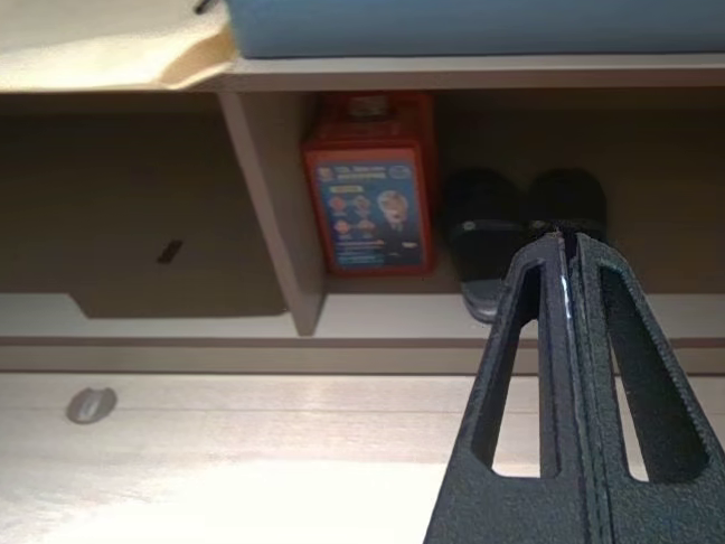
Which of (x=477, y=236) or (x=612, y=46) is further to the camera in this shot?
(x=477, y=236)

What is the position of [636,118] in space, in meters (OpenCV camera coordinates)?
(0.438, -0.249, 1.126)

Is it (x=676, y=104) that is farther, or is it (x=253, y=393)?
(x=676, y=104)

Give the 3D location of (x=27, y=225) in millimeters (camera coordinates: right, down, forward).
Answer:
(-471, -65, 1161)

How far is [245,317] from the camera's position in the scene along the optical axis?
3.160 ft

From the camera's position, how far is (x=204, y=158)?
3.976 feet

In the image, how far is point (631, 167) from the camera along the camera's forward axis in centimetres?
104.7

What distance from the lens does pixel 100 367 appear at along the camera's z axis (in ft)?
3.362

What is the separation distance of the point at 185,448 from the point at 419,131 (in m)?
0.470

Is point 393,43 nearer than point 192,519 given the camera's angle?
Yes

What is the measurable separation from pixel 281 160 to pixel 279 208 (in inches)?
2.07

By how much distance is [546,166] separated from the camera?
1078 mm

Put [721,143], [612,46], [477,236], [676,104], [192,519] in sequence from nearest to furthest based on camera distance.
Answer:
1. [612,46]
2. [192,519]
3. [477,236]
4. [721,143]
5. [676,104]

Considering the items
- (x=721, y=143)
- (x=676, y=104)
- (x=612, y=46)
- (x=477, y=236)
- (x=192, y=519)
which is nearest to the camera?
(x=612, y=46)

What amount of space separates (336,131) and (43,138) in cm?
64.8

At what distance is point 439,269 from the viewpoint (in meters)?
0.959

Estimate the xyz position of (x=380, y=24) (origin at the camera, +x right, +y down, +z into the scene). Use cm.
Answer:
(1.8, -21.6, 65.3)

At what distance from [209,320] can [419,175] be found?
32.6 cm

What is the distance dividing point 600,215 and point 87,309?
67.9 centimetres

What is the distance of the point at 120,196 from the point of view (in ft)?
3.868

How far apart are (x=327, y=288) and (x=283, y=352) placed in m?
0.098

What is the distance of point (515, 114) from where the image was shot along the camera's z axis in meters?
1.177

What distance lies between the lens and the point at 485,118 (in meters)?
1.179
